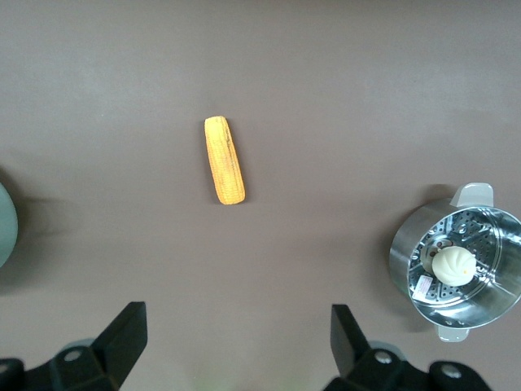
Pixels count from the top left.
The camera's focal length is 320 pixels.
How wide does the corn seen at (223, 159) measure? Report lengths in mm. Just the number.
47
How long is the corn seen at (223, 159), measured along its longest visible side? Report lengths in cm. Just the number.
15.2
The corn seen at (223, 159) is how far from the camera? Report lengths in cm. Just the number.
53.2
